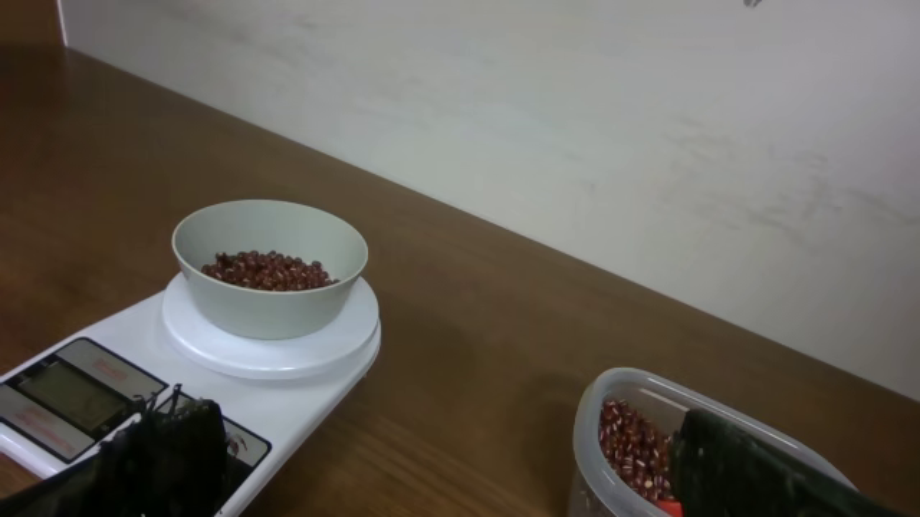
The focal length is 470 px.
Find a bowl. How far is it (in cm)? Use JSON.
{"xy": [247, 224], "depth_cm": 34.7}
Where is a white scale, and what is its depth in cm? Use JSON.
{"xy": [276, 382], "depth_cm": 28.5}
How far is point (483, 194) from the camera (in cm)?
64.8
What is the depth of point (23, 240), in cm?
37.2
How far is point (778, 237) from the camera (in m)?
0.53
